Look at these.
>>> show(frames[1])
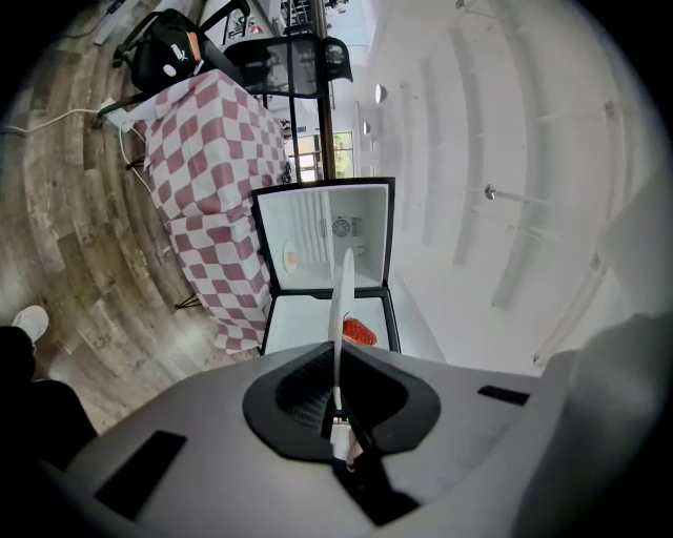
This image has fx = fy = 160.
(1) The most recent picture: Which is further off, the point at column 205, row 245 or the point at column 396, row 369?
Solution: the point at column 205, row 245
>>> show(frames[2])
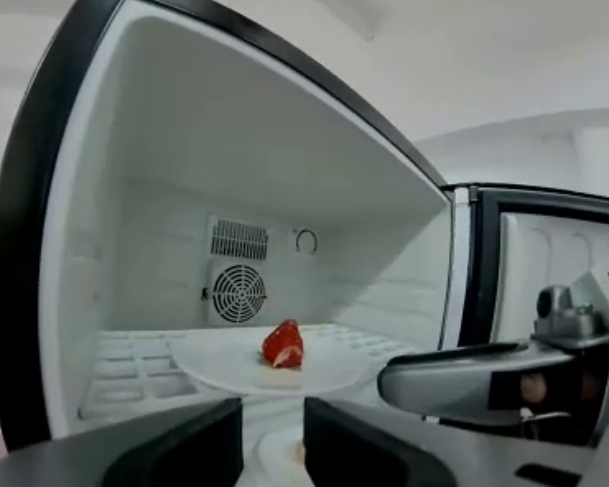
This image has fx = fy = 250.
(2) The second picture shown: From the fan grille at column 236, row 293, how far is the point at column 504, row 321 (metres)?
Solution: 0.332 meters
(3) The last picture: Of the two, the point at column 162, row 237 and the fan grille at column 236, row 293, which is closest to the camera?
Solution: the point at column 162, row 237
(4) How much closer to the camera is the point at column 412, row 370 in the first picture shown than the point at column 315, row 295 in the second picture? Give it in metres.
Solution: 0.360 meters
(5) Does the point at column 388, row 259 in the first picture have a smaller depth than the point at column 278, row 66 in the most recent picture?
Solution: no
